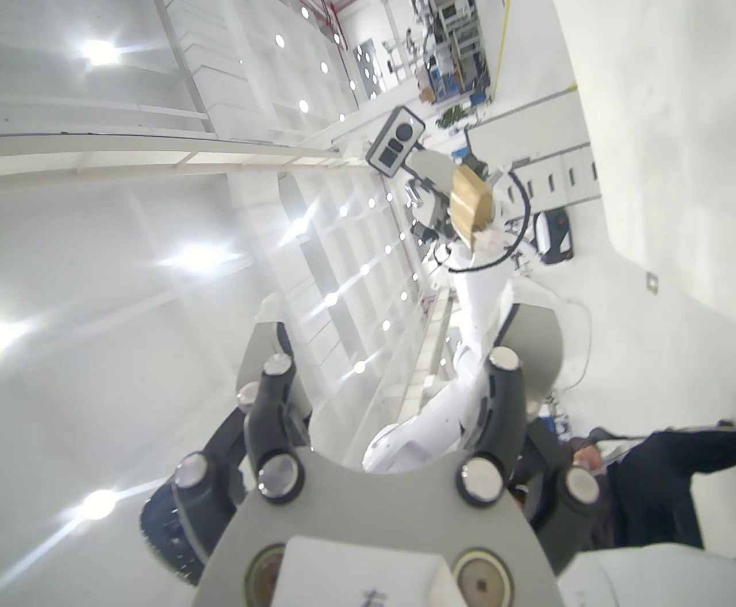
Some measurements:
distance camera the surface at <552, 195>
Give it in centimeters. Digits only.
192.2
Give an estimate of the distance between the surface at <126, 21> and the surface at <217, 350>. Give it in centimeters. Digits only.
352.5
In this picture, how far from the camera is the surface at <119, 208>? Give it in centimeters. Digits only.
221.3
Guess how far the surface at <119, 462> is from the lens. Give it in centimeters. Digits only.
191.0
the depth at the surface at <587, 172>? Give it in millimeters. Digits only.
1793
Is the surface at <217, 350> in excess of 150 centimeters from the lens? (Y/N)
Y
